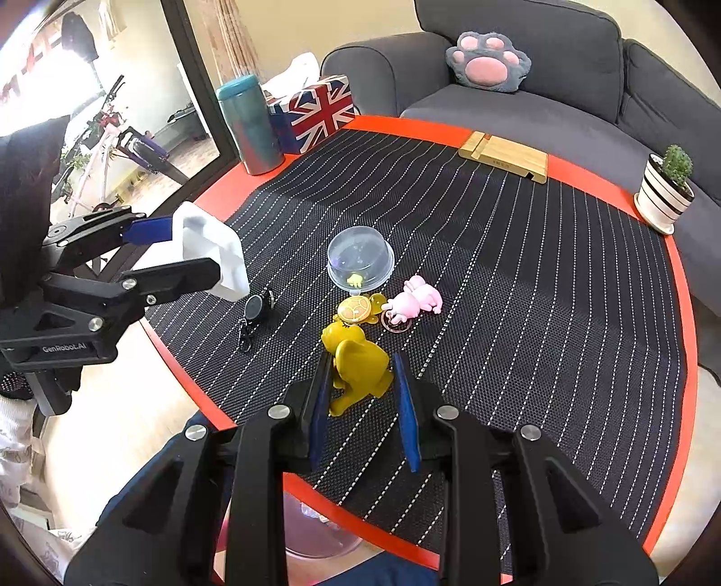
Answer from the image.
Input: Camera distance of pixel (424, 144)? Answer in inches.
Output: 14.6
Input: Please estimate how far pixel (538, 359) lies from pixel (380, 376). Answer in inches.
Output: 5.7
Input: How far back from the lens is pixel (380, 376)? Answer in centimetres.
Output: 11.0
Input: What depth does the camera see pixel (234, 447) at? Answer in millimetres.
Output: 67
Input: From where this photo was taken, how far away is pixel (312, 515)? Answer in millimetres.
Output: 457
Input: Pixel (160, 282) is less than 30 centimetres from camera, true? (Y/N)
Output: Y
